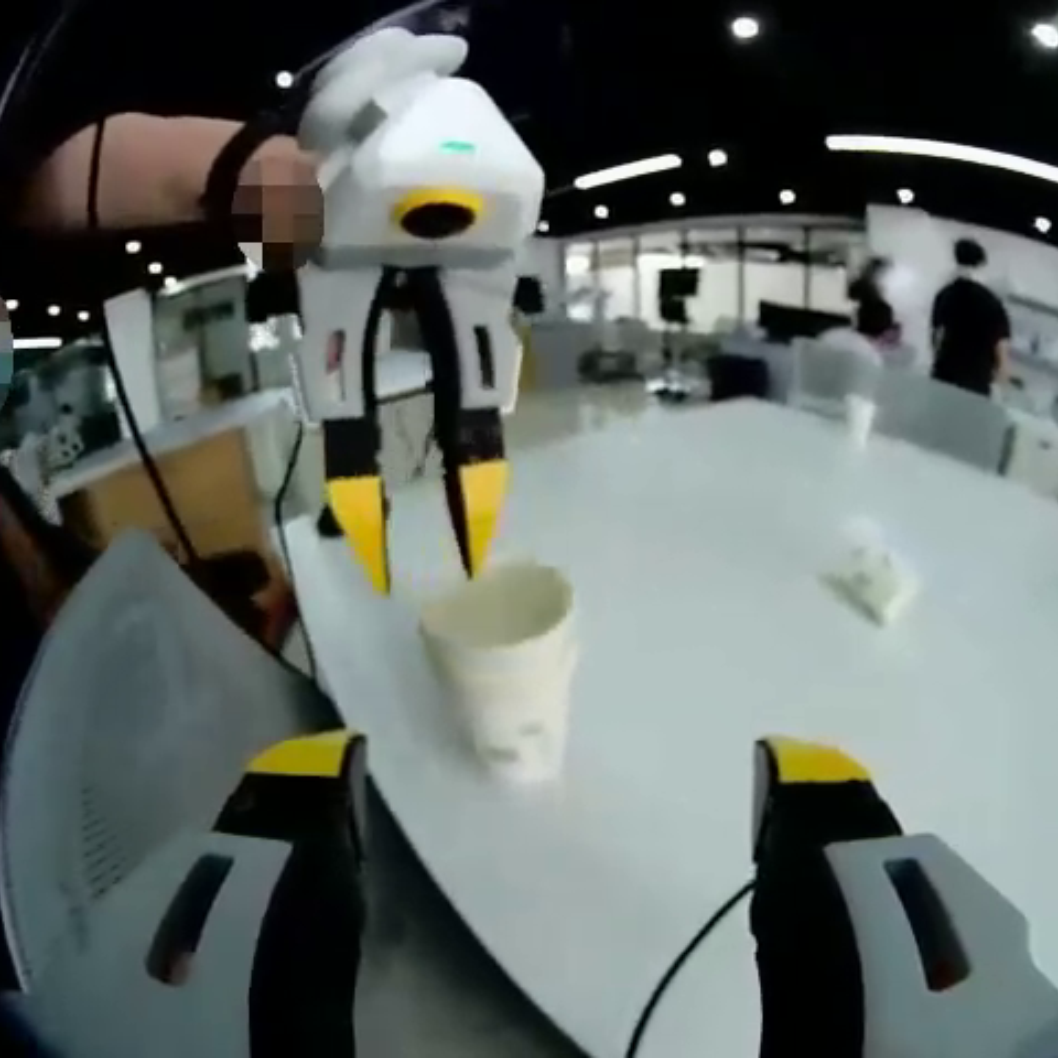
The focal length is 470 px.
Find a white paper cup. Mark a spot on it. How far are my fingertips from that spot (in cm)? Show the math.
Where the fingertips would meet: pixel (594, 727), depth ≈ 12.8 cm
White paper cup: pixel (514, 710), depth ≈ 20.1 cm
Forward = object depth - fingertip depth = 20.1 - 12.8 = 7.3 cm
Right of the fingertips ≈ -3.0 cm
Down from the fingertips ≈ 2.3 cm
Distance = √(forward² + right² + down²) = √(7.3² + (-3.0)² + 2.3²) = 8.2 cm
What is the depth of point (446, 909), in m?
0.17
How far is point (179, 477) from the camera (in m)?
1.42
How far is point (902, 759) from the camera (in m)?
0.21
